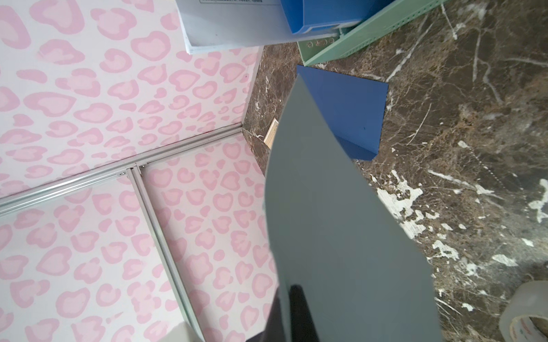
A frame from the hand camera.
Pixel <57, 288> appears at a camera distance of 0.657 meters.
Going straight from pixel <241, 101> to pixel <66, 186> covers 0.570 meters.
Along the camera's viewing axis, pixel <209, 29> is 0.192 meters out.
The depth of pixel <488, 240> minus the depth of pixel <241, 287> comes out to -0.495 meters.
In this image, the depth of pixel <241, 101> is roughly 0.804 meters.
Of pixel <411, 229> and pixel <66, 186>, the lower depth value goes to pixel <411, 229>.
